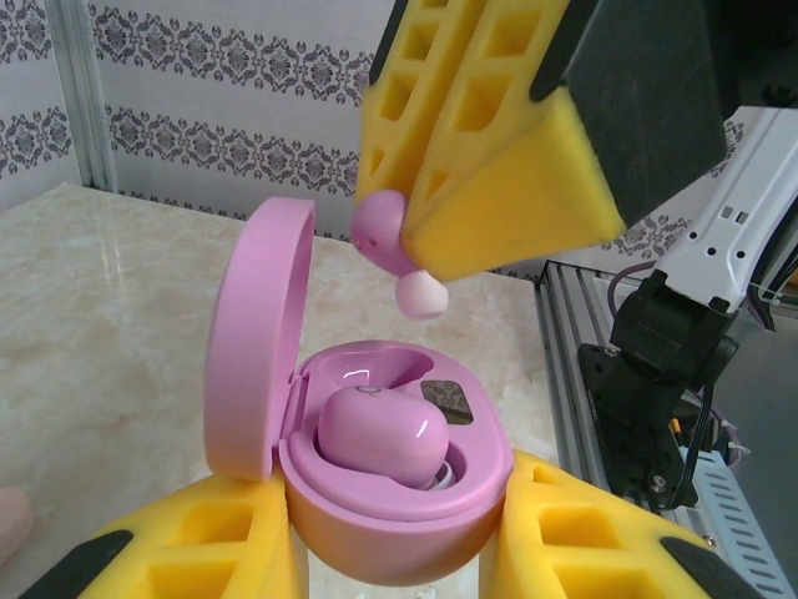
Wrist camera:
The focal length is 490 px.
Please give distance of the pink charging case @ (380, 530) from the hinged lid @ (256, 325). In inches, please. 1.3 in
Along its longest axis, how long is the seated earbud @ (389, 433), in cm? 2.1 cm
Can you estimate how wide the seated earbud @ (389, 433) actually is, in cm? 1.3 cm
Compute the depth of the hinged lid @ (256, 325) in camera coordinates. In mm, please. 60 mm
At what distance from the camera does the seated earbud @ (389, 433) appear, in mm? 74 mm
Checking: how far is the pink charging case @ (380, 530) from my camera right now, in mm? 67 mm
